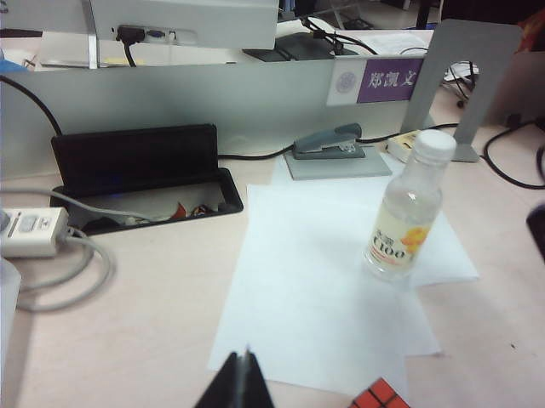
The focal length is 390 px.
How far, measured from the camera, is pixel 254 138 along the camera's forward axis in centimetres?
69.6

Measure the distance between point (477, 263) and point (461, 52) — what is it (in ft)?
1.212

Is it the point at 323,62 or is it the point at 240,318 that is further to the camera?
the point at 323,62

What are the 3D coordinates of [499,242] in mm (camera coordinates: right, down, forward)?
(331, 57, 587)

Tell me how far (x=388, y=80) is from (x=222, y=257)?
1.415 feet

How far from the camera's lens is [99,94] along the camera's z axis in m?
0.561

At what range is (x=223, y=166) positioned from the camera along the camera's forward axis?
0.671 meters

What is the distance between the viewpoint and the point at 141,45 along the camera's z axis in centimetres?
69.8

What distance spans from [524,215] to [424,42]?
0.805 metres

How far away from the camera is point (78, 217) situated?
548mm

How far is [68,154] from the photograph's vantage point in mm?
554

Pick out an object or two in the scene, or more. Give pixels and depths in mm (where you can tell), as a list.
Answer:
- cube (378, 395)
- white power strip (30, 232): 462 mm

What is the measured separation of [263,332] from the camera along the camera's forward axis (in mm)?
439

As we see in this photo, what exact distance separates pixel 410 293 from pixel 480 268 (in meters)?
0.125

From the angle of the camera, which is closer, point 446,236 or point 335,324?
point 335,324

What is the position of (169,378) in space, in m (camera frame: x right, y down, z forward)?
(-0.112, 0.176, 0.392)

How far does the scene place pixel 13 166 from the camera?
594mm

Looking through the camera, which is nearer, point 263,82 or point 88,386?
point 88,386
